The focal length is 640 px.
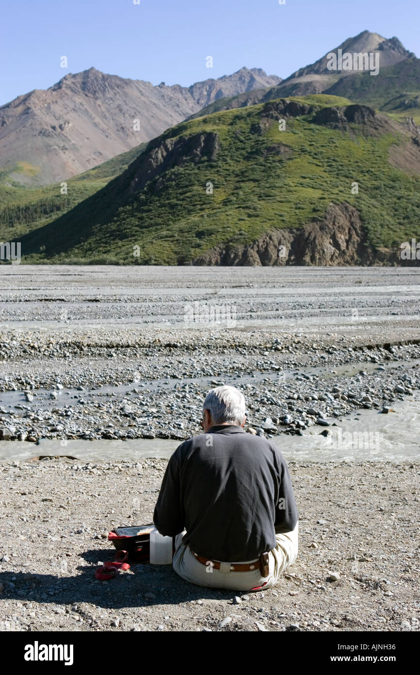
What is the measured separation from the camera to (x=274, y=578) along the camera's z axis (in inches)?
184

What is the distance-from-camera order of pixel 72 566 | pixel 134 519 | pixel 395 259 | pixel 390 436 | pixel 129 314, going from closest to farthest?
1. pixel 72 566
2. pixel 134 519
3. pixel 390 436
4. pixel 129 314
5. pixel 395 259

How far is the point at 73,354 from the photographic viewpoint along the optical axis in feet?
56.1

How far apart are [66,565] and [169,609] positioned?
1.12 m

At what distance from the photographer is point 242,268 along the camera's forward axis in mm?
69312

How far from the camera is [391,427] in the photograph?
11672mm

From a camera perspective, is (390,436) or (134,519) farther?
(390,436)

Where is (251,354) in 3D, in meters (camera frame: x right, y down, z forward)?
(1.17, 0.48, 17.80)

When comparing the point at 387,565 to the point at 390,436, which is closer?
the point at 387,565

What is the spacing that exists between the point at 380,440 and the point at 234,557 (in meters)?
6.96

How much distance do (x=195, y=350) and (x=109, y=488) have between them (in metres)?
10.5

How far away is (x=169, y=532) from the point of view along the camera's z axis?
4.60 m

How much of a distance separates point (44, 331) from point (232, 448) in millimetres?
17133

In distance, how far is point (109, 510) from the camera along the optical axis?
6637 mm

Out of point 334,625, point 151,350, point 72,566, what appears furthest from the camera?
point 151,350

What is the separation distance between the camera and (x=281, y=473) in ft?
14.6

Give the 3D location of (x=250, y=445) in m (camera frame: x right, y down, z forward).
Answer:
(0.28, 0.72, 4.30)

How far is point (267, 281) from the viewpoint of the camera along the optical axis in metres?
48.8

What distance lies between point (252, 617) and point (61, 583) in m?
1.47

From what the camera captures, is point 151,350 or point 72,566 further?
point 151,350

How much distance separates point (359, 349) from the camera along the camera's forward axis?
19016 mm

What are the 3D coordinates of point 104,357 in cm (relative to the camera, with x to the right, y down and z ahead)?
(-281, 53, 1686)
